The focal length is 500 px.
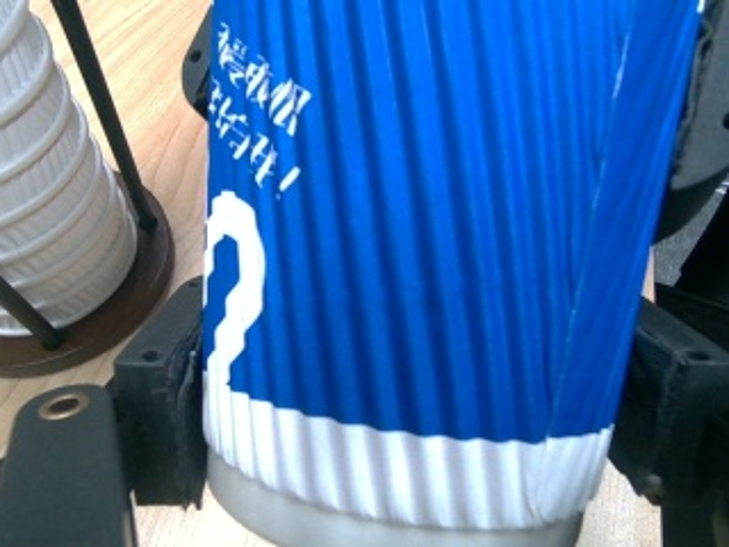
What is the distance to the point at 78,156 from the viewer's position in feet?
0.523

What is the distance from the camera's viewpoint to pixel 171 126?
10.89 inches

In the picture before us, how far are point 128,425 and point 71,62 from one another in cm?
31.3

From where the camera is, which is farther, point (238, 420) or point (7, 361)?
point (7, 361)

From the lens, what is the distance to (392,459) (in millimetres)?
58

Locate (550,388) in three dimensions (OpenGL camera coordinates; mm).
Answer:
(21, -13, -57)

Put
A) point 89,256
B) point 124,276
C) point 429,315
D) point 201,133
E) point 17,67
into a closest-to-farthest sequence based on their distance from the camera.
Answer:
point 429,315 → point 17,67 → point 89,256 → point 124,276 → point 201,133

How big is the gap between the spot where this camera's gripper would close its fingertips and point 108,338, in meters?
0.137

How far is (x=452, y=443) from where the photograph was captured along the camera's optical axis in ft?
0.188

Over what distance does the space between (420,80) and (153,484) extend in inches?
2.58

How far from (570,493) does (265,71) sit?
6.2cm

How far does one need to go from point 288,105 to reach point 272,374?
0.105 feet

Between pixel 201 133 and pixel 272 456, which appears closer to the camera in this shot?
pixel 272 456

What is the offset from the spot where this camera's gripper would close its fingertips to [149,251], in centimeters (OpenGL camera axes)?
(-10.0, 1.7, -10.0)

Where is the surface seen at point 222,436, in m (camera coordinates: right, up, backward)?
(-0.019, -0.022, -0.065)

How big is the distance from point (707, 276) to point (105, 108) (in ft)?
1.674

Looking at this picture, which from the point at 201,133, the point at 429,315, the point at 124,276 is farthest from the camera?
the point at 201,133

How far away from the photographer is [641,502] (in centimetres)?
18.5

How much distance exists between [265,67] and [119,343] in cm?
17.8

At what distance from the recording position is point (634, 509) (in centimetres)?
18.3

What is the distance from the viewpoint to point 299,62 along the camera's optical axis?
5.5cm

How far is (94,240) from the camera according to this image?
17.9 cm

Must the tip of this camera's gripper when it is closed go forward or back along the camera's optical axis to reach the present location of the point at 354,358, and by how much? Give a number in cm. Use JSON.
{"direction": "back", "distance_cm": 5.6}

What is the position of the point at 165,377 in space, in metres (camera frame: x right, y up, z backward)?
(-0.027, -0.014, -0.066)

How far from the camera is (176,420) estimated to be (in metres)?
0.068

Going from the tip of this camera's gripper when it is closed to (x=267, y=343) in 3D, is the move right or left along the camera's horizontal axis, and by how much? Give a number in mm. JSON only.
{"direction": "left", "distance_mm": 17}

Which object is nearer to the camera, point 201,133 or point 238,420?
point 238,420
